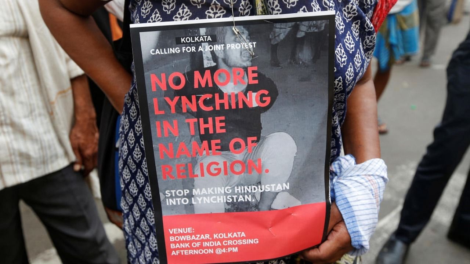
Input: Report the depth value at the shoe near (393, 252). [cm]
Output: 202.8 centimetres.
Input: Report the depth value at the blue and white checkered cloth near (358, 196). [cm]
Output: 100.8 centimetres.
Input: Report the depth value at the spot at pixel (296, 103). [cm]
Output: 93.4 centimetres.
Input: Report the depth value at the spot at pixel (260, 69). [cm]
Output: 91.2 centimetres.
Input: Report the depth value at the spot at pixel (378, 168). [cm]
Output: 105.8 centimetres.
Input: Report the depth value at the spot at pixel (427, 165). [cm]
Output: 191.8 centimetres.
